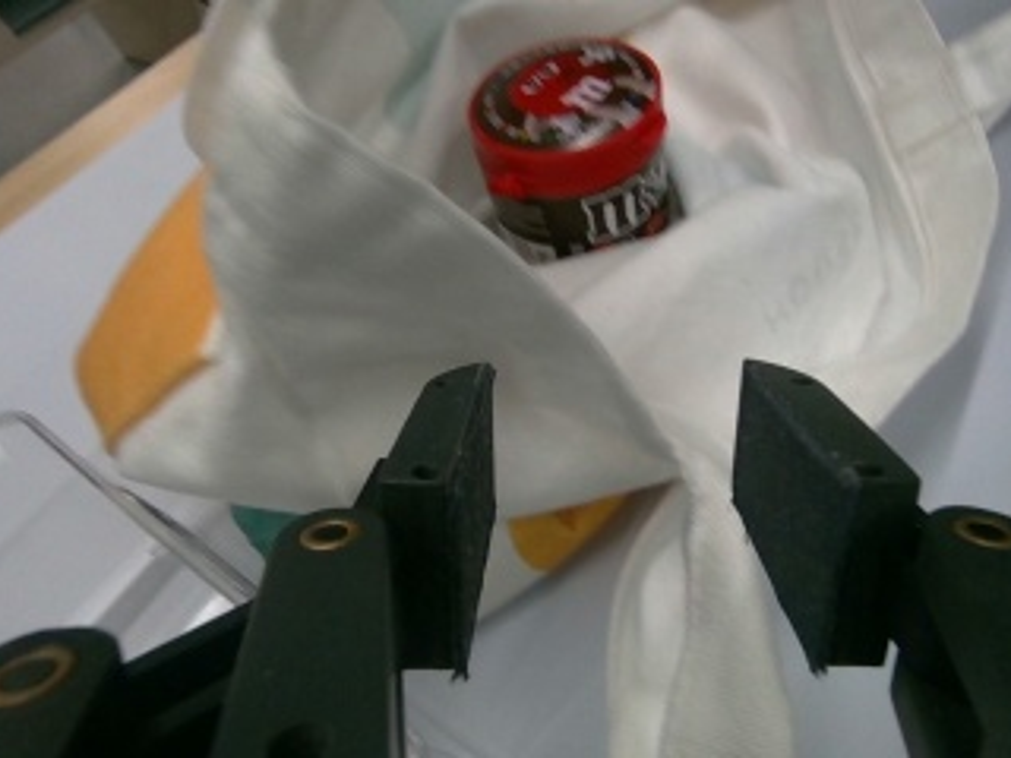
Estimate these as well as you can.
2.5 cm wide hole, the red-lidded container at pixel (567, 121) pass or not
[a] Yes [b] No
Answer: [b] No
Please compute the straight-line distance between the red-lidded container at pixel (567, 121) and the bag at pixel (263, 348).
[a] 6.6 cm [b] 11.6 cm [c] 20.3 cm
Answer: [b] 11.6 cm
